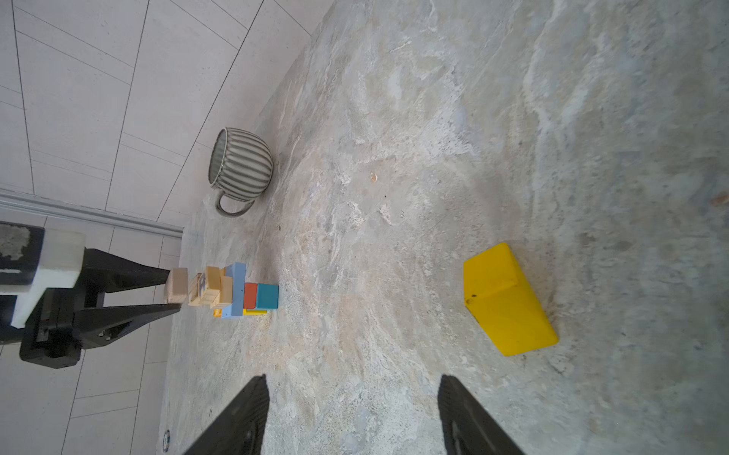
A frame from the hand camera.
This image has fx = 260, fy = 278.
dist the grey ribbed ceramic mug seen at 240,169 to the bright yellow wooden brick seen at 507,300, in millimetres? Don't use digits. Three hundred sixty-four millimetres
What's the distance from my viewpoint to the grey ribbed ceramic mug seen at 240,169, in millimetres? Don't use digits. Three hundred seventy-one millimetres
I need to know which of the bright yellow wooden brick seen at 507,300 and the spot at pixel 235,438 is farther from the camera. The bright yellow wooden brick seen at 507,300
What's the depth of the spot at pixel 318,106 in this frame, in millimetres? Don't use digits. Three hundred fifty-four millimetres
